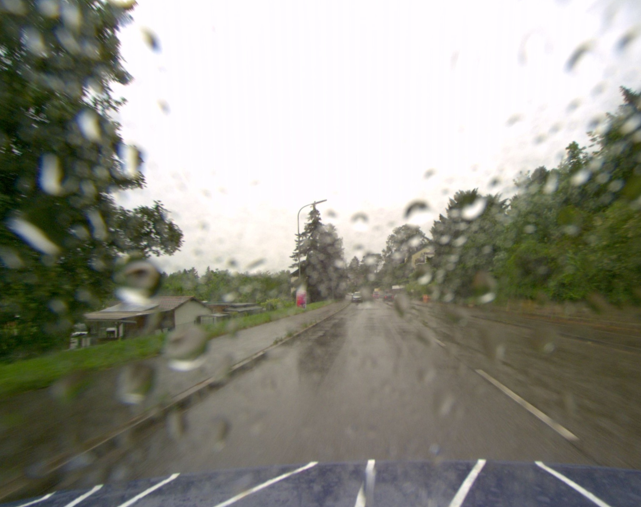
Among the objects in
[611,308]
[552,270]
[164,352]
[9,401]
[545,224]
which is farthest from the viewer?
[545,224]

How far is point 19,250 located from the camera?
8373mm

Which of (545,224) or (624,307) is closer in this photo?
(624,307)

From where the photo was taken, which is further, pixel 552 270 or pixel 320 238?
pixel 320 238

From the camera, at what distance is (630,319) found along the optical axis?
9933mm

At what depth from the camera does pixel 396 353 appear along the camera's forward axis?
836cm

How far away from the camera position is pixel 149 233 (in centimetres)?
1350

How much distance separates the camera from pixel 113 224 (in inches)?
400

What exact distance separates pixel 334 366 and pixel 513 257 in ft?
55.5

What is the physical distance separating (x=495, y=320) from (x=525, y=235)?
747cm

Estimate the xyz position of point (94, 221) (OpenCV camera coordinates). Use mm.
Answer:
(-5675, -721, 9717)

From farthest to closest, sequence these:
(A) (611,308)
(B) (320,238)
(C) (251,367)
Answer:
(B) (320,238) > (A) (611,308) > (C) (251,367)

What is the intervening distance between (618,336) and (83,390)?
13899 mm

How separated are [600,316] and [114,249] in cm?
1840

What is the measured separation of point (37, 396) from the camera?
544 centimetres

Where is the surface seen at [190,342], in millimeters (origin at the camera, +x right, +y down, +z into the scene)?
(-3590, 2581, 9736)

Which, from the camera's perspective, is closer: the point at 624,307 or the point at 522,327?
the point at 624,307

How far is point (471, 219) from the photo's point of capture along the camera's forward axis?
123ft

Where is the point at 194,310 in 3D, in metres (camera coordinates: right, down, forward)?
(-9.21, 4.43, 26.20)

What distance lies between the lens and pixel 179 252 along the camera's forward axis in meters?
14.1

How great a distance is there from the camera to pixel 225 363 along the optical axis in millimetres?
7719

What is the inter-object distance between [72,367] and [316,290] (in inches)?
1746

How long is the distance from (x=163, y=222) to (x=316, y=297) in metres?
37.9
